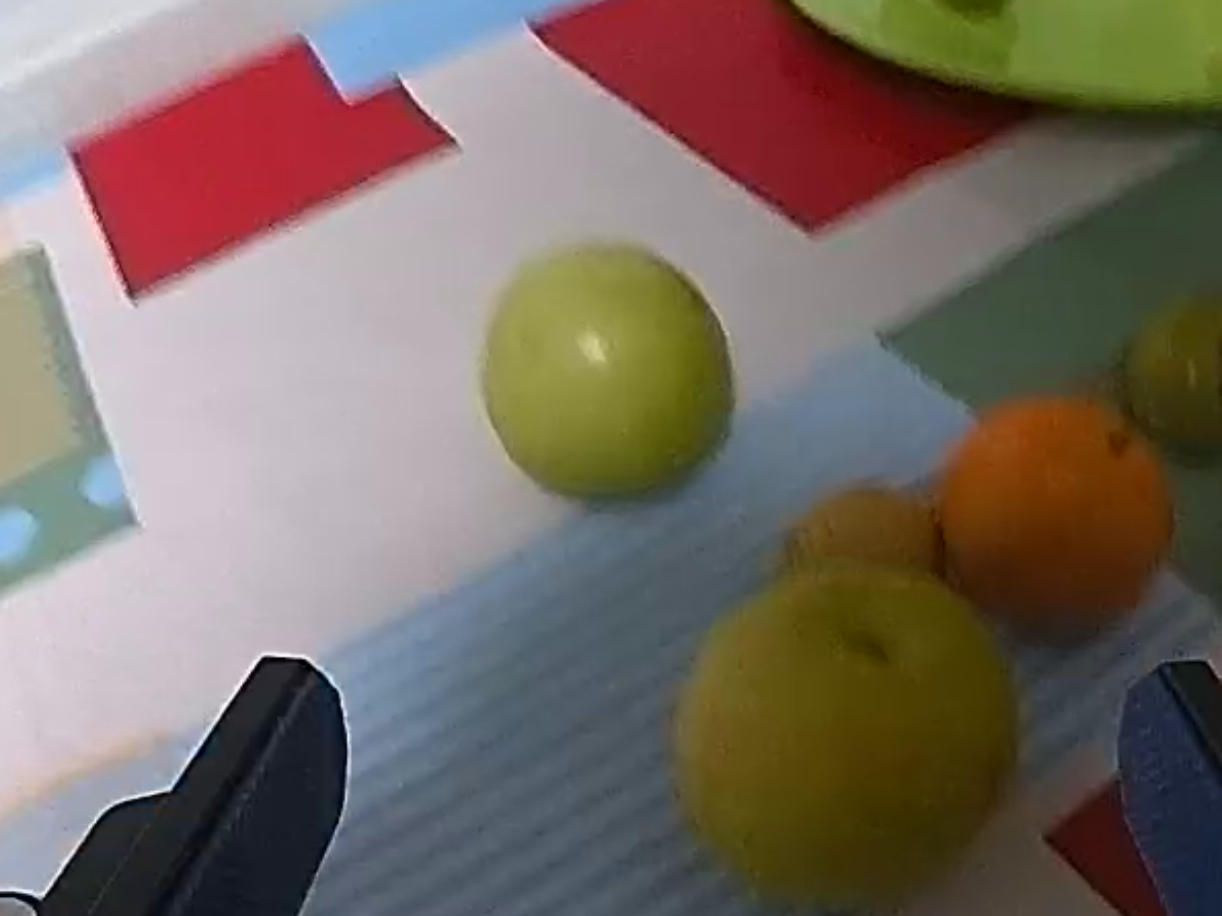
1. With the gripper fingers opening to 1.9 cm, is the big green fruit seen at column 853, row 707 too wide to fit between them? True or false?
true
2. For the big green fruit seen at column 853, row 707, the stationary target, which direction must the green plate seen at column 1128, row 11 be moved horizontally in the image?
left
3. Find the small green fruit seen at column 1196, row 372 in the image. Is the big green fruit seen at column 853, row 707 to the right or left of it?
left
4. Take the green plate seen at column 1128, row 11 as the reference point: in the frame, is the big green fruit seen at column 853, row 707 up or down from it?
down
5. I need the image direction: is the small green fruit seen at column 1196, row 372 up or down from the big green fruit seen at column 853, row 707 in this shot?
up
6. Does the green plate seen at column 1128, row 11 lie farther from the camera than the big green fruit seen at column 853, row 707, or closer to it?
farther
